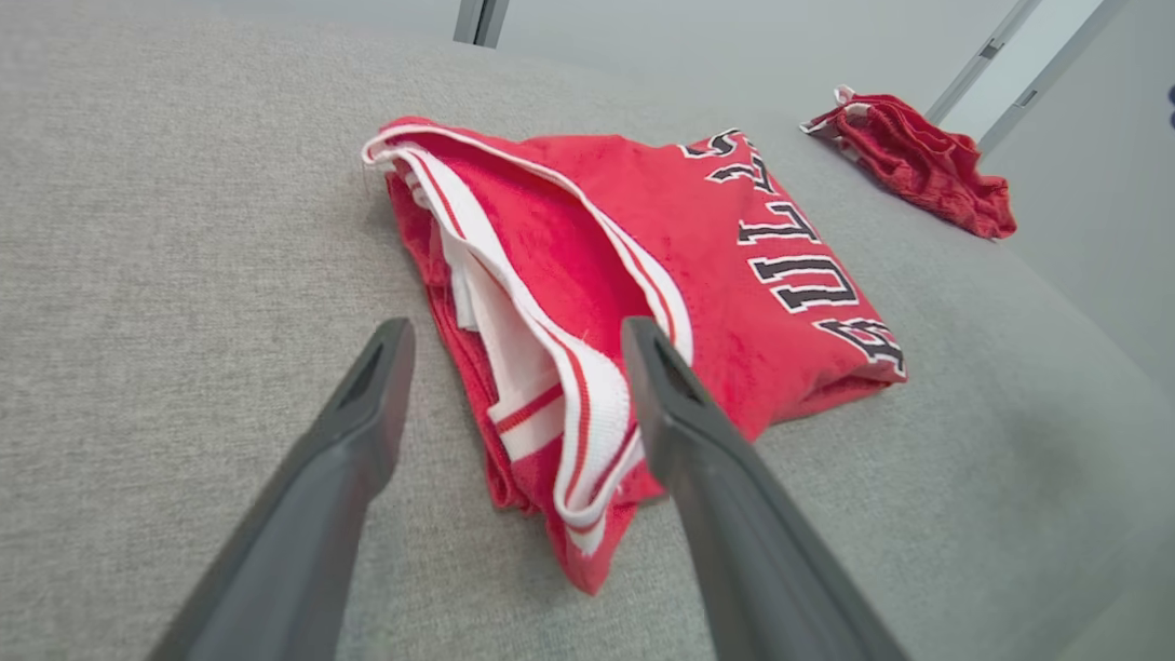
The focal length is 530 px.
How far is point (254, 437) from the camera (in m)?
0.14
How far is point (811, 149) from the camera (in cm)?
49.5
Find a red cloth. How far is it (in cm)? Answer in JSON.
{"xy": [917, 157], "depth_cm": 46.2}
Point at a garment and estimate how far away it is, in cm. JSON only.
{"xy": [571, 232], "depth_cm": 19.2}
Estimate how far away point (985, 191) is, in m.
0.48
